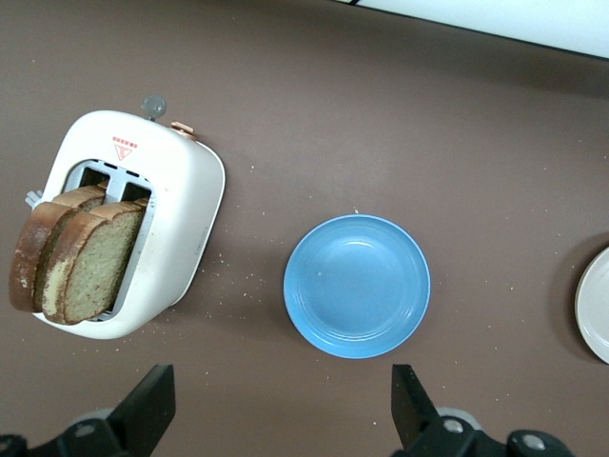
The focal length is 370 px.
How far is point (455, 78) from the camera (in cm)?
50.2
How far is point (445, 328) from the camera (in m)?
0.532
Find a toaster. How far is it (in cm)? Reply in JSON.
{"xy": [147, 159], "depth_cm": 34.2}
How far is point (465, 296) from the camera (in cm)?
52.8
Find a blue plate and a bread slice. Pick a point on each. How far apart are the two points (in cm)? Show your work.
Blue plate: pixel (358, 285), depth ≈ 51.5 cm
Bread slice: pixel (88, 264), depth ≈ 29.9 cm
Gap across the image ≈ 25.4 cm
Depth gap = 51.5 − 29.9 = 21.6 cm
Straight-line distance = √(gap across the image² + depth gap²) = √(25.4² + 21.6²) = 33.3 cm
